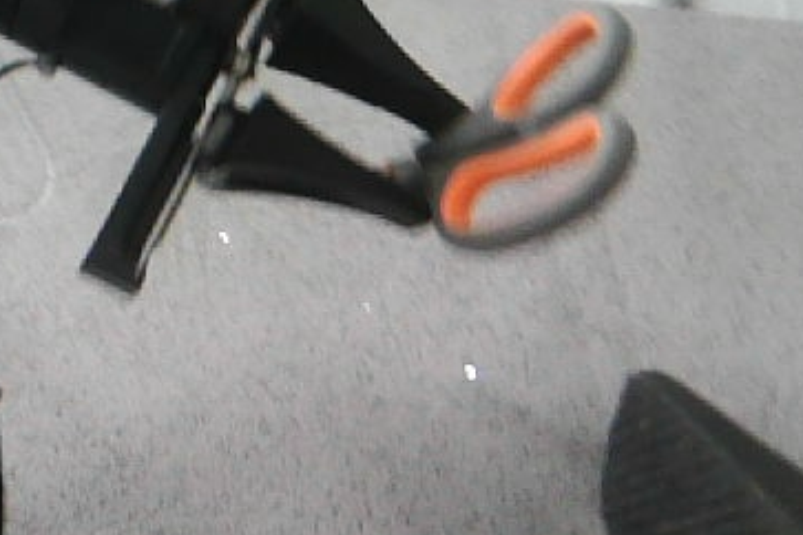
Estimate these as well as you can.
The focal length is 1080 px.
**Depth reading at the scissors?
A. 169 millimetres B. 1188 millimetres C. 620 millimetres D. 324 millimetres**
D

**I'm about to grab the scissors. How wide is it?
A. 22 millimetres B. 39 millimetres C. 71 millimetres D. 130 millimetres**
C

